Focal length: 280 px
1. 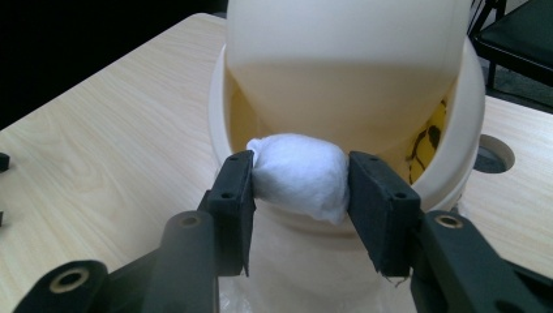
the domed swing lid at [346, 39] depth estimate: 10.1 cm
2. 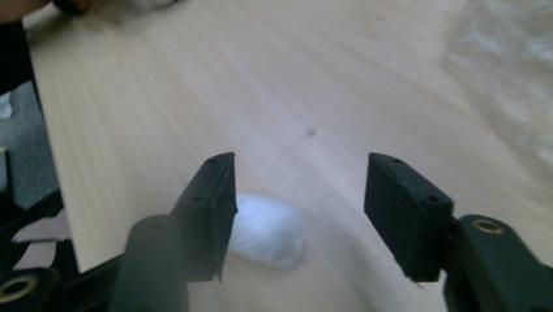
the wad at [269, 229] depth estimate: 14.3 cm
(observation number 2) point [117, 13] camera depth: 30.4 cm
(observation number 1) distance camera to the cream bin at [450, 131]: 10.7 cm
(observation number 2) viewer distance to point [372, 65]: 19.6 cm
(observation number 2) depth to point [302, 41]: 22.2 cm
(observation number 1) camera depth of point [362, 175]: 8.8 cm
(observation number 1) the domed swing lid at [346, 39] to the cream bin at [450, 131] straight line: 5.2 cm
